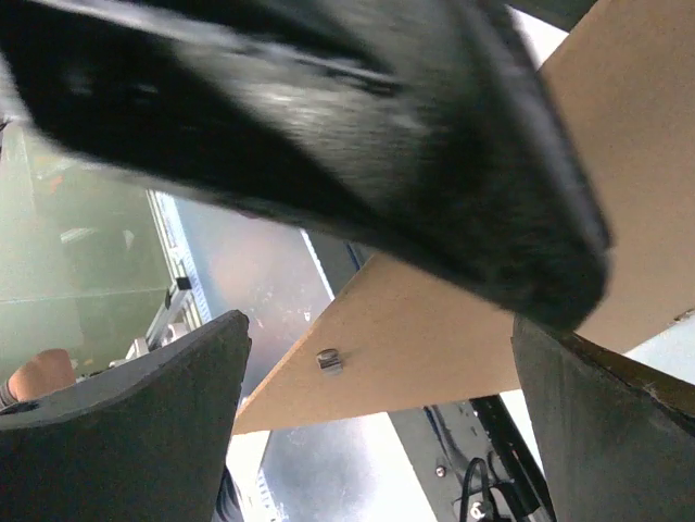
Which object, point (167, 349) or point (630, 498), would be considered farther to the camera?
point (167, 349)

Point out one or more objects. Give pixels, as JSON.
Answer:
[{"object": "board", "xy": [679, 163]}, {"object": "small metal turn clip", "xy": [328, 362]}]

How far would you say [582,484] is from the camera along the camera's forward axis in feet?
0.308

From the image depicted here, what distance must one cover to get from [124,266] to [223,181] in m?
1.703

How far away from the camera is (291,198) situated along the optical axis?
0.063 meters

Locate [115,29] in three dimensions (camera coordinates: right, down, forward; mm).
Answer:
(-29, -29, 60)

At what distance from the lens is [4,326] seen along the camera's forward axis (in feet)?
4.910

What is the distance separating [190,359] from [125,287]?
1711mm

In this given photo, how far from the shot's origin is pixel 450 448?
1.562 ft

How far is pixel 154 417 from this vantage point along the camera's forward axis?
0.294 ft

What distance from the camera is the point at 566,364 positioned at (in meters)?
0.102

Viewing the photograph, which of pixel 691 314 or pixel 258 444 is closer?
pixel 691 314

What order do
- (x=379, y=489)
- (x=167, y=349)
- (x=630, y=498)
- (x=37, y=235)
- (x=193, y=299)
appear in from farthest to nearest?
(x=37, y=235)
(x=193, y=299)
(x=379, y=489)
(x=167, y=349)
(x=630, y=498)

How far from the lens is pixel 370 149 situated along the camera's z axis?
54mm

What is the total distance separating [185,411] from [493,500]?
0.428 meters

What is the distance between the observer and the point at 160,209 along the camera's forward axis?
3.603 ft

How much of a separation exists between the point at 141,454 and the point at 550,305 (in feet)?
0.242

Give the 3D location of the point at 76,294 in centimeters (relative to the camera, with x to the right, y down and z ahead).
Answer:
(-87.0, 10.7, 156.1)
